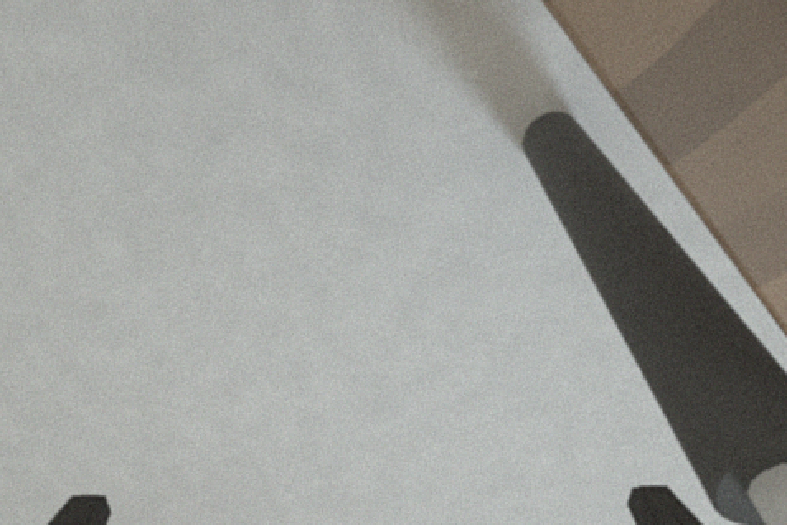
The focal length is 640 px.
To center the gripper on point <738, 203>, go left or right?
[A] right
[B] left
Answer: [A]
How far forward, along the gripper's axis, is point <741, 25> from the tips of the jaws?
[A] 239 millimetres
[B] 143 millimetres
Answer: [A]
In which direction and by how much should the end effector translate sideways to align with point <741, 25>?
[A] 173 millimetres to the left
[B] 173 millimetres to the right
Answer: [B]
